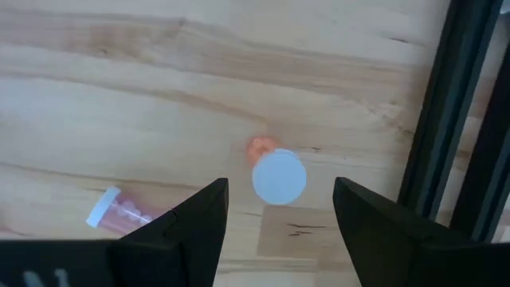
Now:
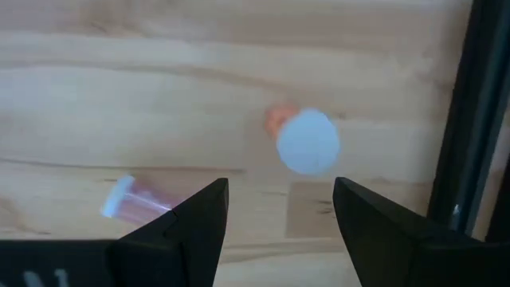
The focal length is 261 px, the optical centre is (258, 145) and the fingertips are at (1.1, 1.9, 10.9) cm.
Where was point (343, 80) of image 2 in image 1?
[319, 119]
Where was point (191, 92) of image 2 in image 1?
[181, 116]
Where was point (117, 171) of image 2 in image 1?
[104, 182]
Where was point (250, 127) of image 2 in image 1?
[232, 153]
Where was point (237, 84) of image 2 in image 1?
[224, 114]
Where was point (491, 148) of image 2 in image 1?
[441, 190]
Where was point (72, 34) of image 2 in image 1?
[78, 54]
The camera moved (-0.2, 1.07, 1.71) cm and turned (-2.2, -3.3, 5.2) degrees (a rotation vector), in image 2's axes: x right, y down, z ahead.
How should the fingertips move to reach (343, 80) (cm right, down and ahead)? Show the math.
Match in image 1: (319, 119)
Lens distortion: small
Without the rotation = (319, 119) rotated by (2.2, 3.3, -5.2) degrees = (332, 102)
Parallax in y = 102 - 80 = 22 px
Pixels from centre = 102 - 145 = -43 px
Depth = (focal length * move down - pixels from centre * move ahead) / parallax = (261 * 1.07 - (-43) * 1.71) / 22 = (279.27 - (-73.53)) / 22 = 352.8 / 22 = 16.0 cm
Right of the camera = (x - centre x) * depth / focal length = (343 - 258) * 16.0 / 261 = 5.2 cm
Down from the camera = (y - centre y) * depth / focal length = (80 - 145) * 16.0 / 261 = -4.0 cm
Offset = (right, down, depth) - fingertips = (5.2, -4.0, 16.0) - (1.1, 1.9, 10.9) = (4.1, -5.9, 5.1) cm
Is that point where the fingertips would close? no
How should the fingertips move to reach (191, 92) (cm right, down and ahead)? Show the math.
Match in image 1: (181, 116)
Lens distortion: small
Without the rotation = (181, 116) rotated by (2.2, 3.3, -5.2) degrees = (194, 113)
Parallax in y = 113 - 92 = 21 px
Pixels from centre = 113 - 145 = -32 px
Depth = (focal length * move down - pixels from centre * move ahead) / parallax = (261 * 1.07 - (-32) * 1.71) / 21 = (279.27 - (-54.72)) / 21 = 333.99 / 21 = 15.9 cm
Right of the camera = (x - centre x) * depth / focal length = (191 - 258) * 15.9 / 261 = -4.1 cm
Down from the camera = (y - centre y) * depth / focal length = (92 - 145) * 15.9 / 261 = -3.2 cm
Offset = (right, down, depth) - fingertips = (-4.1, -3.2, 15.9) - (1.1, 1.9, 10.9) = (-5.2, -5.1, 5.0) cm
Is that point where the fingertips would close? no
